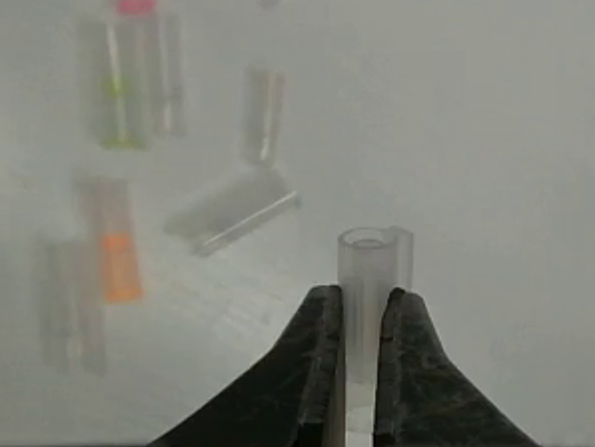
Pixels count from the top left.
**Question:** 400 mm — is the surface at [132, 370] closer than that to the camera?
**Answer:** yes

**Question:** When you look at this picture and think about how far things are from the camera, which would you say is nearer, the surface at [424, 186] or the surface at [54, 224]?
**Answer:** the surface at [54, 224]

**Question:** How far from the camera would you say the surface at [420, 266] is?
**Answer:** 311 mm

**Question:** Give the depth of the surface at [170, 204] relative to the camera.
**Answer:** 270 mm

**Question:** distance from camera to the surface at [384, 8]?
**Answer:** 303 mm

